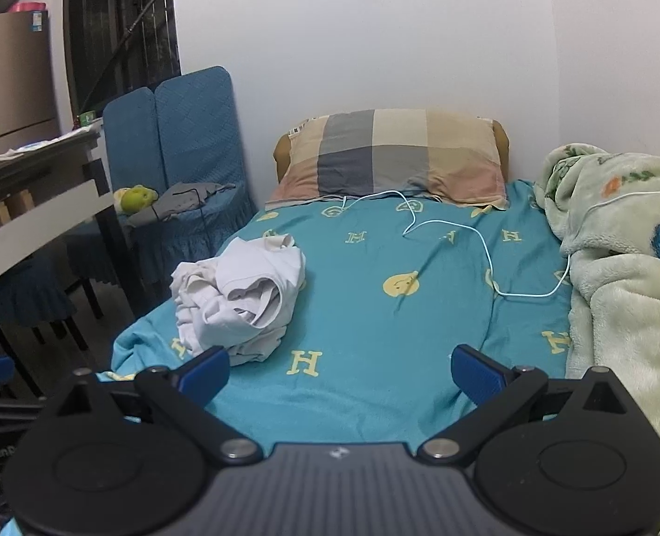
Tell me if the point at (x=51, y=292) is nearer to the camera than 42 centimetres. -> No
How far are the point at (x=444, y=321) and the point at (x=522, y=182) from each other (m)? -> I get 0.775 metres.
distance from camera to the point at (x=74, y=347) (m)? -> Around 1.185 metres.
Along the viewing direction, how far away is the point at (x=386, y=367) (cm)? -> 41.2 centimetres from the camera.
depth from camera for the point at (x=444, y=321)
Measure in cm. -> About 47.8 centimetres from the camera.
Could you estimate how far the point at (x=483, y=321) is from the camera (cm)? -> Maybe 46.6 centimetres.
